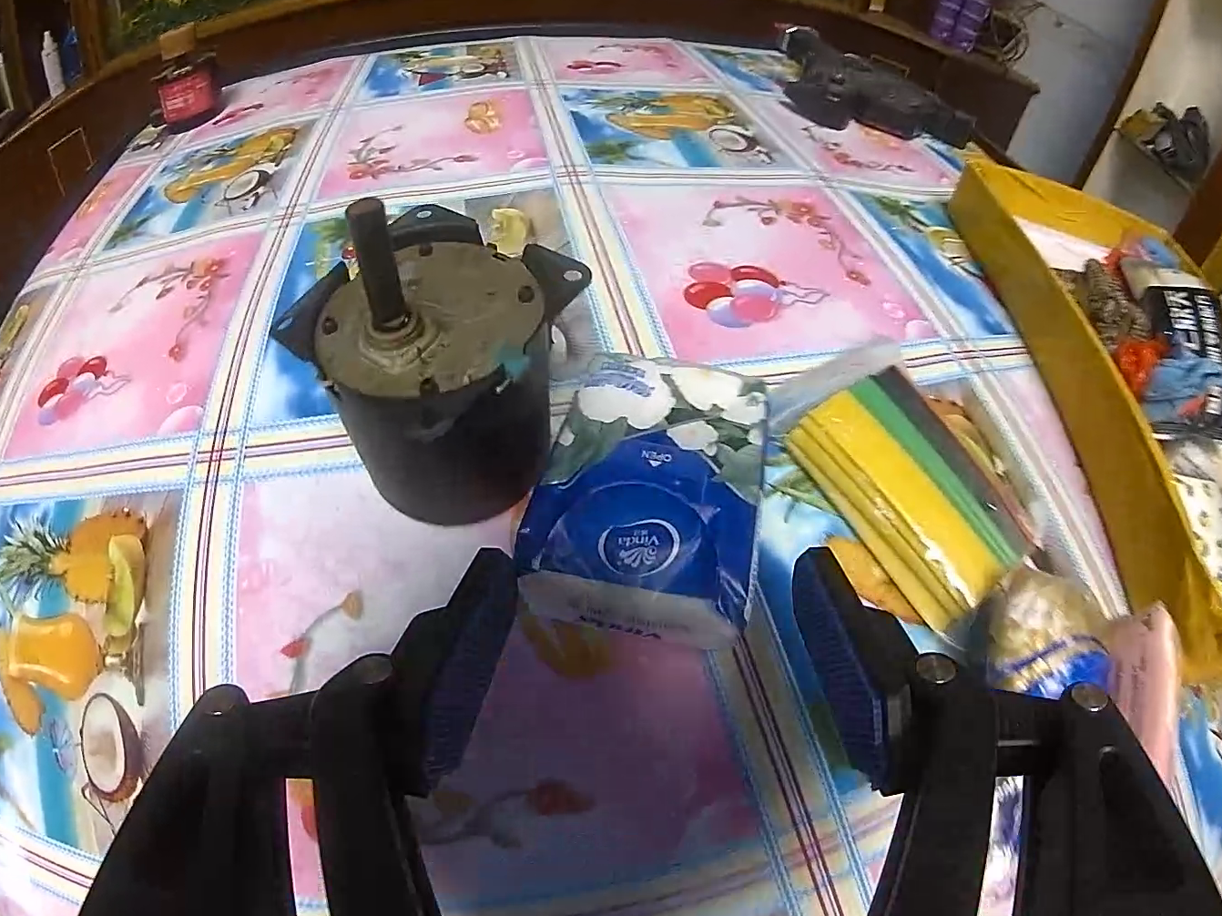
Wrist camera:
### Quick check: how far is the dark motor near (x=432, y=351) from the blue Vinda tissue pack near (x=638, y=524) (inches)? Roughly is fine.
2 in

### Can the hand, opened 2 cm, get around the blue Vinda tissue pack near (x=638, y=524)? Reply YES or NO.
NO

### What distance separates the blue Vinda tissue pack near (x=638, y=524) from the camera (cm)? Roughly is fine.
13 cm

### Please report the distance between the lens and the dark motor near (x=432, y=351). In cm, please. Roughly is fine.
11 cm

